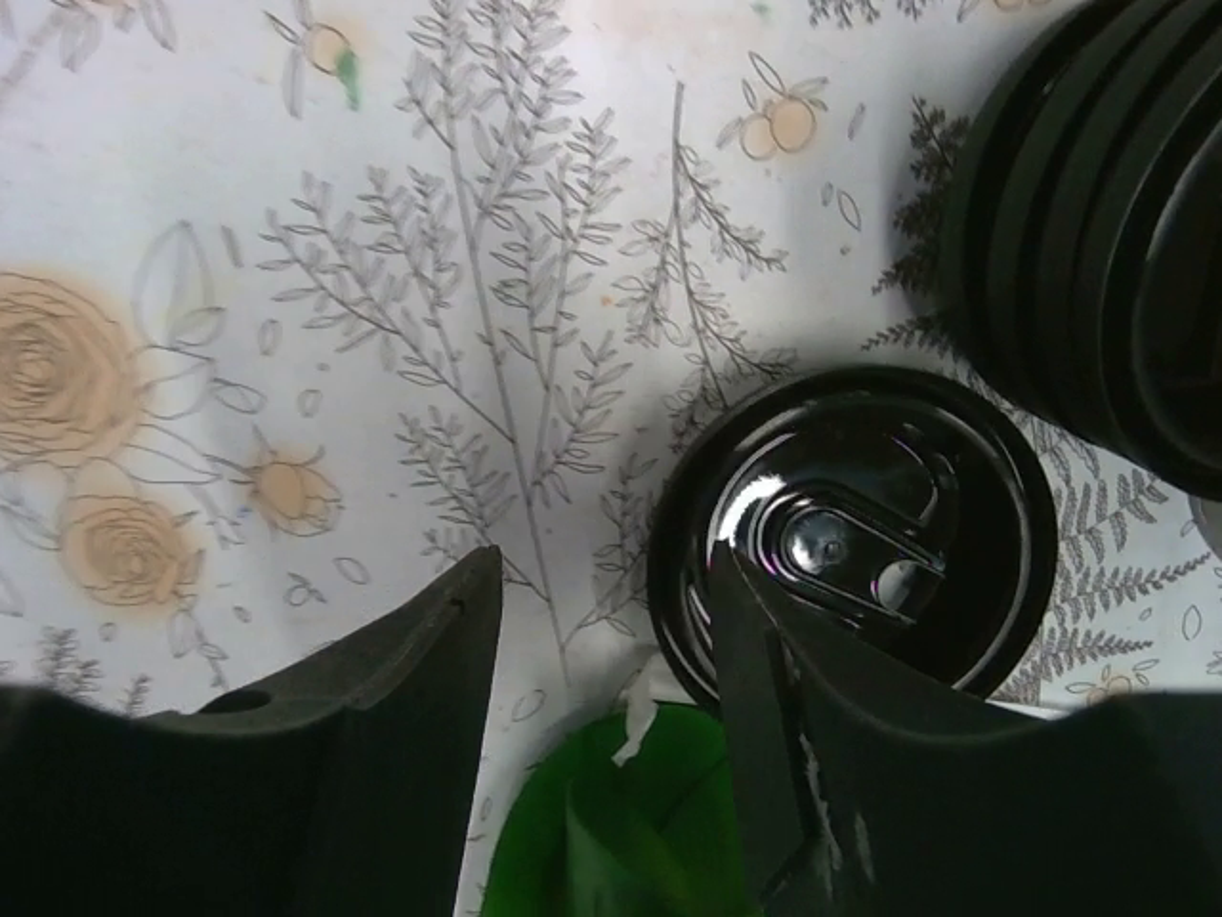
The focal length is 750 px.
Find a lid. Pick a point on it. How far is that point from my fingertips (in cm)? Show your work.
Where the fingertips would meet: at (604, 563), depth ≈ 14.9 cm
Lid: at (875, 488), depth ≈ 17.0 cm
Forward = object depth - fingertip depth = 17.0 - 14.9 = 2.1 cm
Right of the fingertips ≈ 6.1 cm
Down from the fingertips ≈ -1.4 cm
Total distance = √(forward² + right² + down²) = √(2.1² + 6.1² + (-1.4)²) = 6.6 cm
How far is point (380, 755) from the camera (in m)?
0.073
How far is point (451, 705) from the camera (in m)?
0.104
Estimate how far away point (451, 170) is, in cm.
15.1
